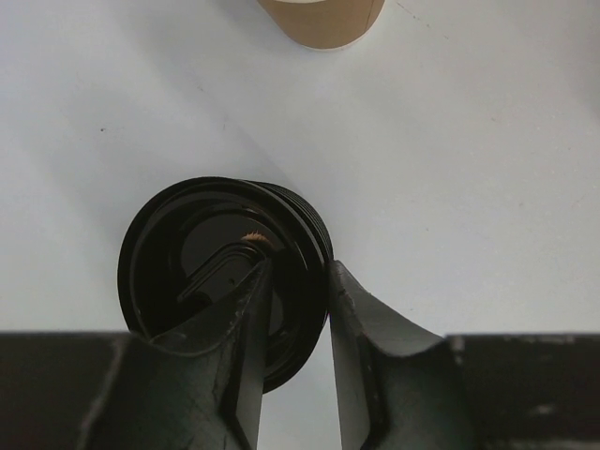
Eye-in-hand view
Relative to the camera, is pixel 29,286 nearer than pixel 473,115? (yes/no)
Answer:
no
What is the depth value of pixel 500,218, in centimeters? Digits only.
Answer:
20.9
How far away from the viewer does pixel 277,162 sit, in centimeters? Digits only.
Answer:
22.3
